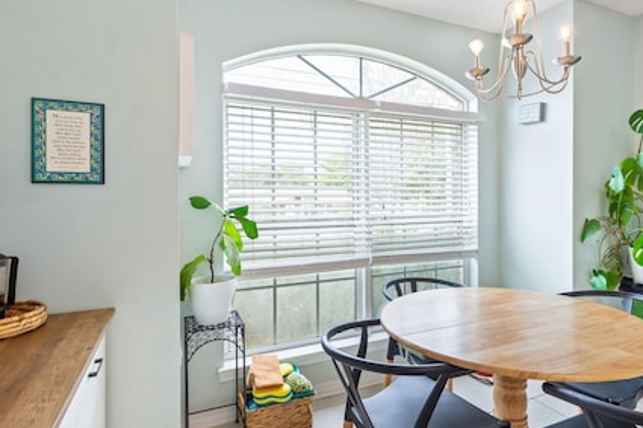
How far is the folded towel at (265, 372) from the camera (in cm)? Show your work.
Endpoints: (247, 380), (283, 380)
Physical size ≈ 20.8 cm
Size in the image = 283 - 247 = 36 px
Focal length ≈ 410 px
Distance = focal length × physical size / size in the image = 410 × 20.8 / 36 = 236.9 cm
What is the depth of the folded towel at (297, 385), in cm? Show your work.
Endpoints: (292, 372), (307, 396)
Physical size ≈ 16.4 cm
Size in the image = √((307 - 292)² + (396 - 372)²) = 28 px
Distance = focal length × physical size / size in the image = 410 × 16.4 / 28 = 240.1 cm
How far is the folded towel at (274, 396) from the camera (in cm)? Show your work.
Endpoints: (251, 399), (292, 391)
Physical size ≈ 23.1 cm
Size in the image = √((292 - 251)² + (399 - 391)²) = 42 px
Distance = focal length × physical size / size in the image = 410 × 23.1 / 42 = 225.5 cm
